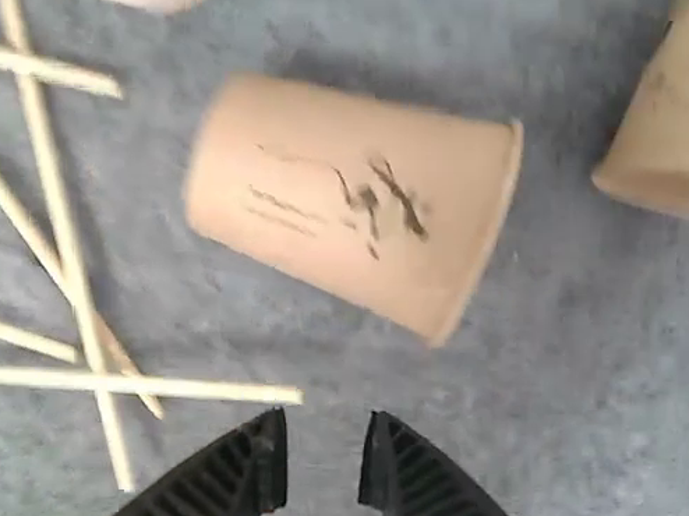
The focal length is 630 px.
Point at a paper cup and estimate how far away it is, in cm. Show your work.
Location: (373, 200)
Opposite edges: (201, 135), (494, 241)
Apparent size = √((494 − 201)² + (241 − 135)²) = 312 px
Physical size ≈ 8.4 cm
Distance from the camera = focal length × physical size ÷ apparent size = 630 × 8.4 ÷ 312 = 17.0 cm
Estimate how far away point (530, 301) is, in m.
0.245
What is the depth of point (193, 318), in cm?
24.1
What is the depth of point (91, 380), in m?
0.226
